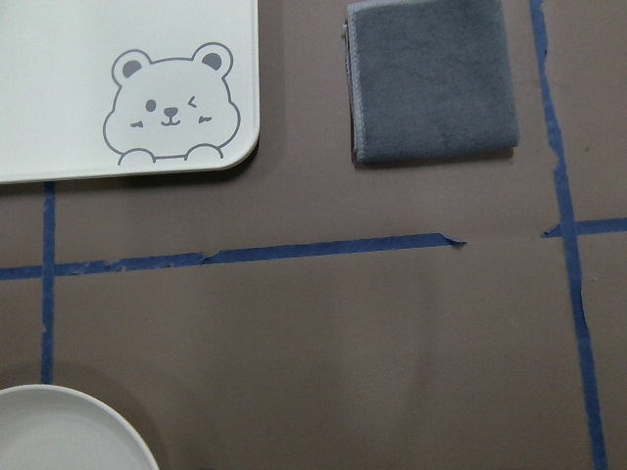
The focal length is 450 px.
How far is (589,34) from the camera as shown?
1.135 feet

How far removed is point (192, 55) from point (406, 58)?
17.3cm

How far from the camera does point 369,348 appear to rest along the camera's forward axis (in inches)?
12.93

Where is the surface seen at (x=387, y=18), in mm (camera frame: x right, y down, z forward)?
(58, -168, 352)

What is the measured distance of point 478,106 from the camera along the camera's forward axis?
1.095ft

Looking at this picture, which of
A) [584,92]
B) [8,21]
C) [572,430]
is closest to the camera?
[572,430]

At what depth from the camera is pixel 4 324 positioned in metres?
0.355

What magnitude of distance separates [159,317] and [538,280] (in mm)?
282

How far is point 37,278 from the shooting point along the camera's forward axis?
0.358m

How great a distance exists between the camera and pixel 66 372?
1.134ft

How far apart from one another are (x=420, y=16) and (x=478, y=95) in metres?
0.078

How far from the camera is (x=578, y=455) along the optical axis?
305mm

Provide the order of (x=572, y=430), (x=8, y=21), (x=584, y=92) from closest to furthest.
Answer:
1. (x=572, y=430)
2. (x=584, y=92)
3. (x=8, y=21)

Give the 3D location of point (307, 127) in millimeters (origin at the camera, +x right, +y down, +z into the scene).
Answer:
(-5, -83, 356)

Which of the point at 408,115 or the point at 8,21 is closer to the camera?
the point at 408,115

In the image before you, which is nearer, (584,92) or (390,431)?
(390,431)

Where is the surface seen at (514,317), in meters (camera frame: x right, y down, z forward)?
(0.143, 0.060, 0.322)

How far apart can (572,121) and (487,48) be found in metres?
0.084

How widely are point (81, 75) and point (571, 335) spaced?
434 millimetres

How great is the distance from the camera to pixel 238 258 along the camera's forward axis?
346mm

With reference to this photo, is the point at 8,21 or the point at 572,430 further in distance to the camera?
the point at 8,21

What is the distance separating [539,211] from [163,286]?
28.7 cm

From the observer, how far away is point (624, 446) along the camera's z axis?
0.304m
